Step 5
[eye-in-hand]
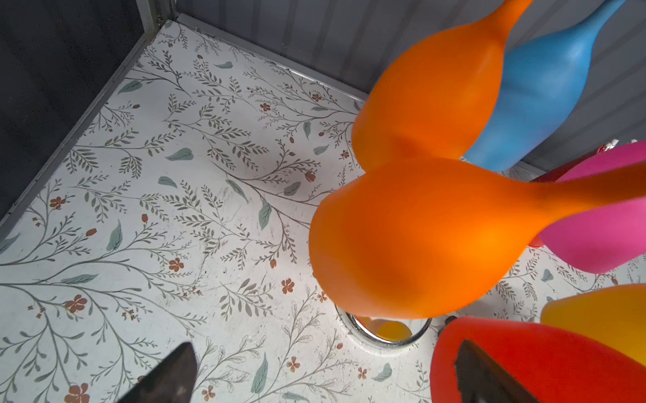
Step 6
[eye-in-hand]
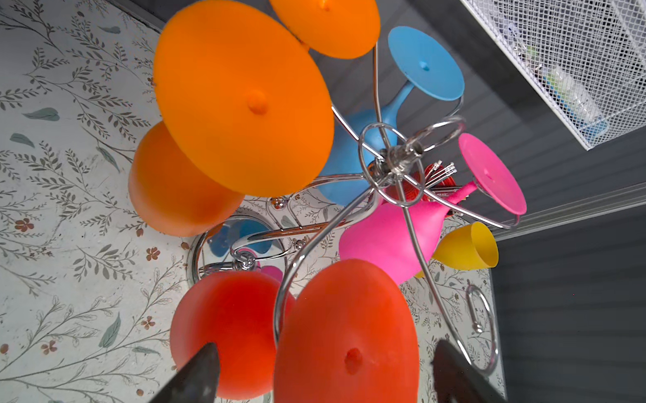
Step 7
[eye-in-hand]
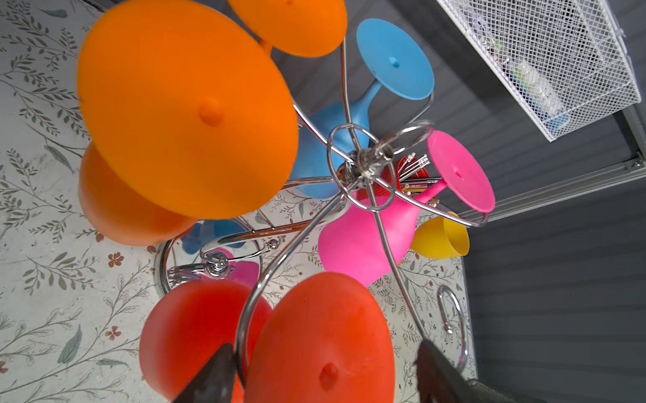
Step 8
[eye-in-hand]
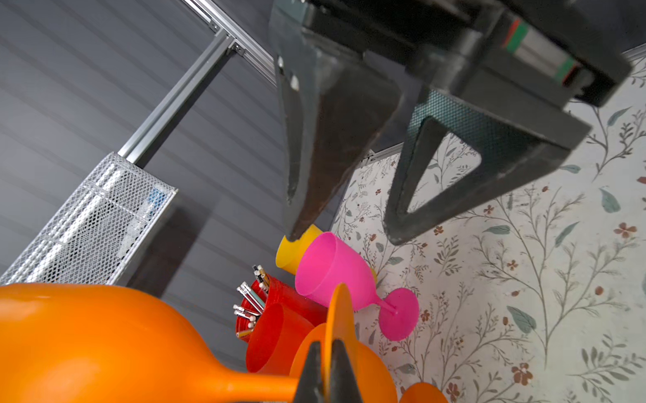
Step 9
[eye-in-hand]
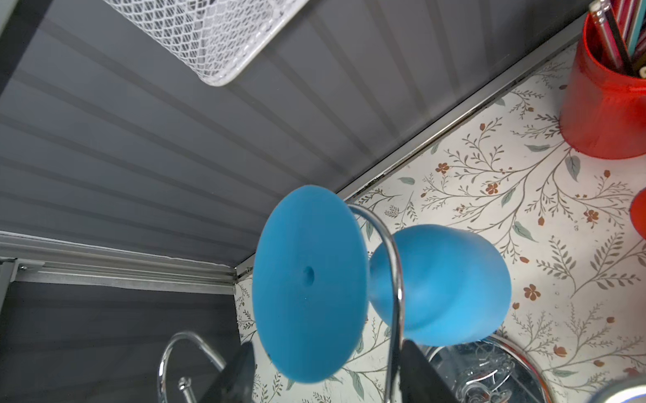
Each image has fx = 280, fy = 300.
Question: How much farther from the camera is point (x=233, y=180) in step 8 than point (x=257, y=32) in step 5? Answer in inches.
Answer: 6.1 inches

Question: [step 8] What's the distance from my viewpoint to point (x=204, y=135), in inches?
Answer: approximately 24.5 inches

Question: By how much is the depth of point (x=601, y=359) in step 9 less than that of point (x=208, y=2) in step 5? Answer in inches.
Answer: 6.9 inches

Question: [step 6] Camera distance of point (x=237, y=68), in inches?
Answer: approximately 4.4 inches

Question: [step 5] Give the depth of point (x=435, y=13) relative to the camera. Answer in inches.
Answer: approximately 16.0 inches

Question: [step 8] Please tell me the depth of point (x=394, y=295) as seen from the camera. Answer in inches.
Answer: approximately 17.6 inches

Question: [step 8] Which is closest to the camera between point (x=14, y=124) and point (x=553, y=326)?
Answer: point (x=553, y=326)

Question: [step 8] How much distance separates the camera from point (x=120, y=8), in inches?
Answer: approximately 22.2 inches

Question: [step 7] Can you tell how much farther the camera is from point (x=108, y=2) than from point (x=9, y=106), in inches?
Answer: approximately 4.5 inches

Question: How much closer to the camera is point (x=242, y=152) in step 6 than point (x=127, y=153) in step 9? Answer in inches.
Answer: 9.5 inches

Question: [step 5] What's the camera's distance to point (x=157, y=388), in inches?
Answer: approximately 2.9 inches

